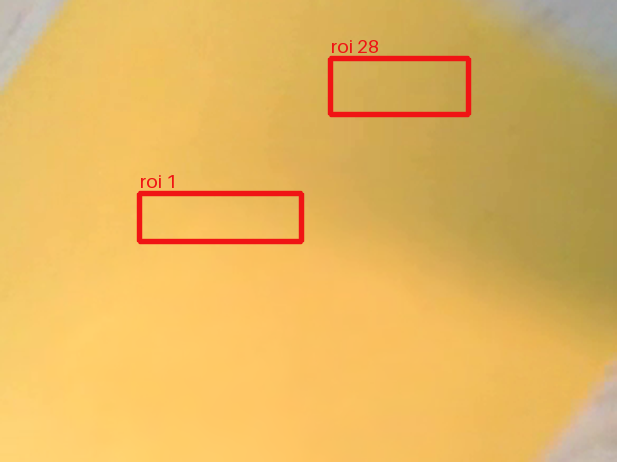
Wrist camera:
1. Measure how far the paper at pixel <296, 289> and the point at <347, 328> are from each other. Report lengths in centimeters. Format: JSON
{"estimate_cm": 1.7}
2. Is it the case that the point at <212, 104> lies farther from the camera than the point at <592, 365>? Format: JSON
{"estimate": true}
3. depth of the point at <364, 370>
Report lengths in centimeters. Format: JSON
{"estimate_cm": 20.3}
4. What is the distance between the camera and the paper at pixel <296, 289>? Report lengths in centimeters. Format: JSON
{"estimate_cm": 21.4}
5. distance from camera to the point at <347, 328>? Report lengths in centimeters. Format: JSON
{"estimate_cm": 20.7}
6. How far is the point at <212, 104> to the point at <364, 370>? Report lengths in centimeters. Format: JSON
{"estimate_cm": 8.5}
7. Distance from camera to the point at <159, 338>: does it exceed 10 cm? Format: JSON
{"estimate": true}
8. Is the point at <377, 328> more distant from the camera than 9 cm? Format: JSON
{"estimate": true}
